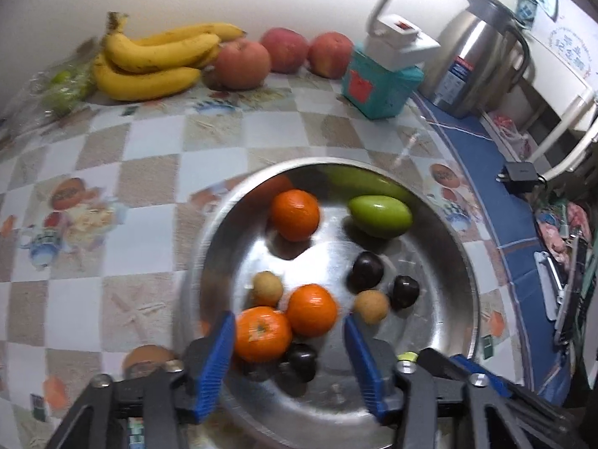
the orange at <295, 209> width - 37 mm.
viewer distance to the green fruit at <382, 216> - 201 mm.
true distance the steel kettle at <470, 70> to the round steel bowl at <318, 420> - 540 mm.
